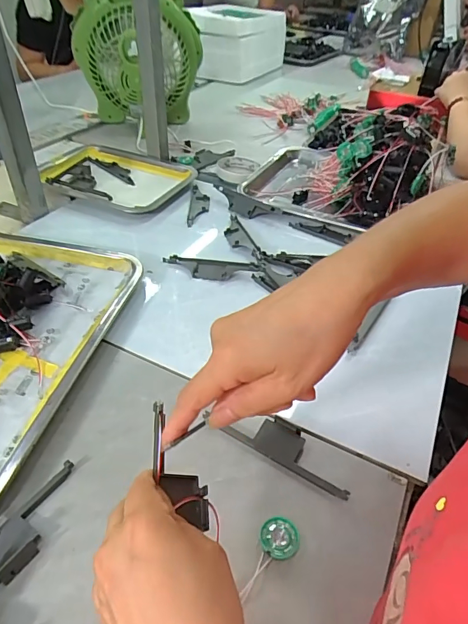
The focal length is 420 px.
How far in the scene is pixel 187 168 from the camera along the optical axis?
30.48 inches

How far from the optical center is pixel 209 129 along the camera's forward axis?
1032 millimetres

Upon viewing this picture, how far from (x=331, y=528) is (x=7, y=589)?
0.768 feet

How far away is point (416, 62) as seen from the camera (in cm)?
176.8

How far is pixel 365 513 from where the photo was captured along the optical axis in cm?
33.4

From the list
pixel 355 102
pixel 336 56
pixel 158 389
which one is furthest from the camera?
pixel 336 56

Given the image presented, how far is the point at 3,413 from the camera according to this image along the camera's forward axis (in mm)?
389

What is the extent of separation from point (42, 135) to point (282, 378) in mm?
906

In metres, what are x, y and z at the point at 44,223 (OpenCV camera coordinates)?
(-0.289, -0.135, 0.646)

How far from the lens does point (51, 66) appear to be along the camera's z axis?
1.524 m

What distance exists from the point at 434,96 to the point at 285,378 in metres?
1.082

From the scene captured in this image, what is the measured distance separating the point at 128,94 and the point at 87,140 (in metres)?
0.137

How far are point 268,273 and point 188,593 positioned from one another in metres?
0.412

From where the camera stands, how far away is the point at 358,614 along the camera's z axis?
0.285 m

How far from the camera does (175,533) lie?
20.8 centimetres

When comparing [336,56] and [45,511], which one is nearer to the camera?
[45,511]

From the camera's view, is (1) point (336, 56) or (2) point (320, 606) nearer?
(2) point (320, 606)

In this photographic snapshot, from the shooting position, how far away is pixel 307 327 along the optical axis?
0.755 feet

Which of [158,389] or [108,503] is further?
[158,389]

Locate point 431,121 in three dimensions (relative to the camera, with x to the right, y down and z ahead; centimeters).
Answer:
(30.2, -29.0, 64.8)

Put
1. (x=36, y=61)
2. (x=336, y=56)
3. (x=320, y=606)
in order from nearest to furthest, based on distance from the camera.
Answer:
1. (x=320, y=606)
2. (x=36, y=61)
3. (x=336, y=56)

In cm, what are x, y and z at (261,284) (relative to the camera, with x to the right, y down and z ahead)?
(3.6, -3.5, 54.8)

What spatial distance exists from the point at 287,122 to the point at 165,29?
32.9 centimetres
